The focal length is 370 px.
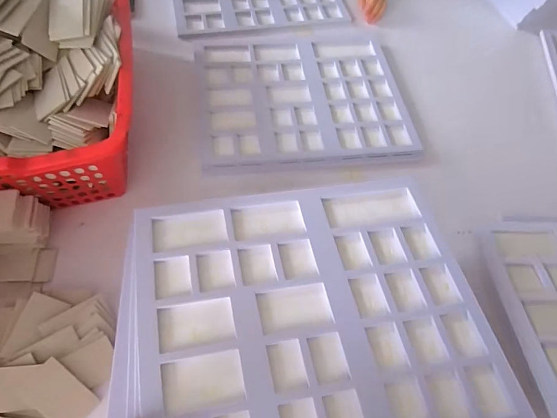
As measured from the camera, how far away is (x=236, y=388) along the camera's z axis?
409 millimetres

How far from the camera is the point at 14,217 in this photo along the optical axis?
48.9 centimetres

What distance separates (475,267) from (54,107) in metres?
0.69

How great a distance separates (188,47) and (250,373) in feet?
2.33

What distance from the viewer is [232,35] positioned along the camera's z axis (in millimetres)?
875

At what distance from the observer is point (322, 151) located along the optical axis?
73.5 centimetres

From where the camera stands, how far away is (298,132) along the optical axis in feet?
2.45

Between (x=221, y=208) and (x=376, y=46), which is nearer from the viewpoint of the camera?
(x=221, y=208)

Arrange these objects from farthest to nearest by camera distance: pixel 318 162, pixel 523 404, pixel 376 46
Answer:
1. pixel 376 46
2. pixel 318 162
3. pixel 523 404

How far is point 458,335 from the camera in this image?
1.570 feet

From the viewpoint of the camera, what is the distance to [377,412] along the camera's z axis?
1.366 feet

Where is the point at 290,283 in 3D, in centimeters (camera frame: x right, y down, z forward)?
(1.4, 9.8, 48.8)

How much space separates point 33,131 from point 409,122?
66.8 cm

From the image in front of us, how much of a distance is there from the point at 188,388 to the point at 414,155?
57.8 centimetres

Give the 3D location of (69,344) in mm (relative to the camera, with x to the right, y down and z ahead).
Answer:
(-283, 184, 477)

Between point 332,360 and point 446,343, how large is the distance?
145mm

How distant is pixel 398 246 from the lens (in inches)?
21.19

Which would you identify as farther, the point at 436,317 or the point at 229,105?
the point at 229,105

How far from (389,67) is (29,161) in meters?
0.74

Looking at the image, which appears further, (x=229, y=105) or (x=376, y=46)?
(x=376, y=46)

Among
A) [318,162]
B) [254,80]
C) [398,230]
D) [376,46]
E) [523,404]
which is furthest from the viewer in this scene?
[376,46]

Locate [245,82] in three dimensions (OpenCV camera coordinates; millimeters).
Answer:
(-73, -267, 796)

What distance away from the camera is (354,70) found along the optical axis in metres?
0.85
